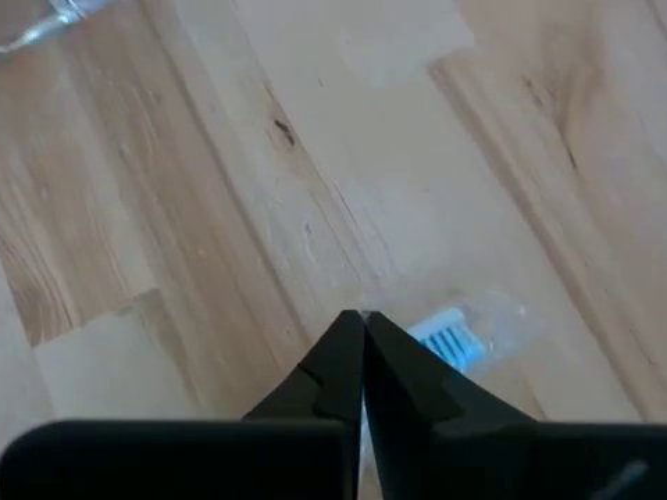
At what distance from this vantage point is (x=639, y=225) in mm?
143

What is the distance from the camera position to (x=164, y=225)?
143 mm

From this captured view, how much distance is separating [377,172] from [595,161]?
0.229 ft

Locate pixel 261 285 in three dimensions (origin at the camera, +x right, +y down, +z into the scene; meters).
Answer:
(-0.022, 0.011, 0.140)

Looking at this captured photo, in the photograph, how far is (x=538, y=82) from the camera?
5.97 inches

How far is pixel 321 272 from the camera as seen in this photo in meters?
0.140

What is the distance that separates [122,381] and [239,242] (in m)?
0.055

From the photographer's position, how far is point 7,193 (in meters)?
0.146

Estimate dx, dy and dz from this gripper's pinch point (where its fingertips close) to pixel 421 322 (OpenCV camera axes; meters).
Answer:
(0.020, 0.003, 0.028)

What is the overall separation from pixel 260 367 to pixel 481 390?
82 millimetres

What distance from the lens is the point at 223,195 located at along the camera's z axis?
0.476ft

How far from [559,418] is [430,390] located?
0.087 m

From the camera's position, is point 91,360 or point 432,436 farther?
point 91,360

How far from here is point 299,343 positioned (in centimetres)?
13.6

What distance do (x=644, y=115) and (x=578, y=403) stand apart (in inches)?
3.72

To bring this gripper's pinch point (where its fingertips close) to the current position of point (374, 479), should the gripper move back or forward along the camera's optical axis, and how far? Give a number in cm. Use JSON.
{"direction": "forward", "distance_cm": 1.9}

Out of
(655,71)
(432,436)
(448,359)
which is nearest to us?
(432,436)

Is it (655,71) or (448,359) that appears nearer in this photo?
(448,359)

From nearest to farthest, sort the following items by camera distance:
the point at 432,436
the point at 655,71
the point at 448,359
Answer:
the point at 432,436 < the point at 448,359 < the point at 655,71

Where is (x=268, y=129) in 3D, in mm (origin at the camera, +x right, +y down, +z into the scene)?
(-22, -40, 149)

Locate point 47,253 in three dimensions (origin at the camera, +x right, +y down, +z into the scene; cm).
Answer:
(-9.2, 0.1, 14.2)

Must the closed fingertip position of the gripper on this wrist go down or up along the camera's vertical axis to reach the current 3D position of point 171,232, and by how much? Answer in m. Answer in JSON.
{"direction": "up", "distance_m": 0.024}

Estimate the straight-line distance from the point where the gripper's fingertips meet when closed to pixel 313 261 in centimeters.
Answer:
3.7

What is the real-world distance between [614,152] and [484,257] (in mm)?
56

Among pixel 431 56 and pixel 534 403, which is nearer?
pixel 534 403

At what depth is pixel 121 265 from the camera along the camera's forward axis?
0.141 metres

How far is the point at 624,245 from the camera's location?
141 mm
